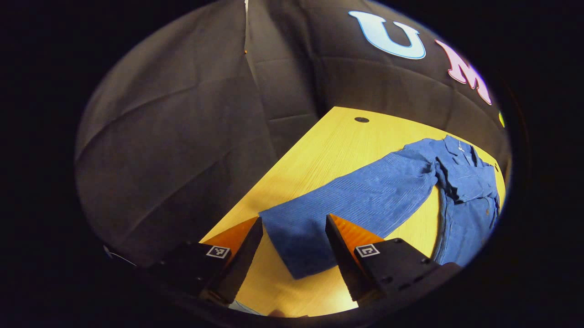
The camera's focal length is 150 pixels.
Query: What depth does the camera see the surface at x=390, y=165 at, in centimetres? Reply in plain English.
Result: The distance between the lens and the surface at x=390, y=165 is 24.5 centimetres.
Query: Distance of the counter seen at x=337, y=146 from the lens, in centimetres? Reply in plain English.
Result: From the lens, the counter seen at x=337, y=146 is about 33.1 centimetres away.
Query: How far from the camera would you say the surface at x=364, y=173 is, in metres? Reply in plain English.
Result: In this image, the depth of the surface at x=364, y=173 is roughly 0.240 metres.
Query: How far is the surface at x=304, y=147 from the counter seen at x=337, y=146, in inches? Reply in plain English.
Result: Between the surface at x=304, y=147 and the counter seen at x=337, y=146, the distance is 3.1 inches.
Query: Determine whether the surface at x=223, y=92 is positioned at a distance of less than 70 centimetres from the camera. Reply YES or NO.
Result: YES
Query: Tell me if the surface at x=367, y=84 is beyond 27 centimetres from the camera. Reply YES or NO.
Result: YES
